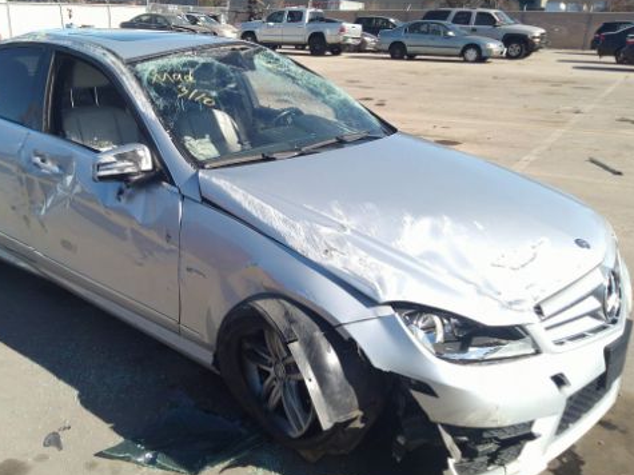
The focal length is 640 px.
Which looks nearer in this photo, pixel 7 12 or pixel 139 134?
pixel 139 134

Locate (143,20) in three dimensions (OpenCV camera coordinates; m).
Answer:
(-7.01, -8.76, 25.54)

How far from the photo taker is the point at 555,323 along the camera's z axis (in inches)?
93.1

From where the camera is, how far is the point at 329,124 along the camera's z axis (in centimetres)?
363

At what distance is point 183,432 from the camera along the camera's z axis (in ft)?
9.35

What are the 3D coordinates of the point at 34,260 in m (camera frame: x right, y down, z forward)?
(-1.67, 0.14, 3.69)

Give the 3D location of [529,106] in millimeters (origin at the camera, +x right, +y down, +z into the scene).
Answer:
(4333, -2693, 13361)

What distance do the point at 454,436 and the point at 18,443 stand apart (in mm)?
1893

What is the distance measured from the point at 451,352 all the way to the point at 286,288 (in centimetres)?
65

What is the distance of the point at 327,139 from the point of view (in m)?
3.45

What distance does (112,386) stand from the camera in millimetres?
3210

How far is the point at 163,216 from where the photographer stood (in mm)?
2837

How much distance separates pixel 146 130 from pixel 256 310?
1114 mm

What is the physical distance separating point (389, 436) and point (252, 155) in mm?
1436

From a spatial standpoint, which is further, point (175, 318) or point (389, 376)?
point (175, 318)

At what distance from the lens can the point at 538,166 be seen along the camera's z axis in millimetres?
7972

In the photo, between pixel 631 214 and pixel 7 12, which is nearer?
pixel 631 214

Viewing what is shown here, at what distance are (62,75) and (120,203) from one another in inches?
42.1

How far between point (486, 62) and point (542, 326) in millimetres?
24711

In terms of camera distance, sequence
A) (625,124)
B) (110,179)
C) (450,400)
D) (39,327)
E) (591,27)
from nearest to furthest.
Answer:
1. (450,400)
2. (110,179)
3. (39,327)
4. (625,124)
5. (591,27)

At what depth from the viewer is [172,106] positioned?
10.4 ft

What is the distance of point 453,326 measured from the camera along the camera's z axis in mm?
2274

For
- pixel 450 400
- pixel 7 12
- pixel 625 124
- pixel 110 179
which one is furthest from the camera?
pixel 7 12
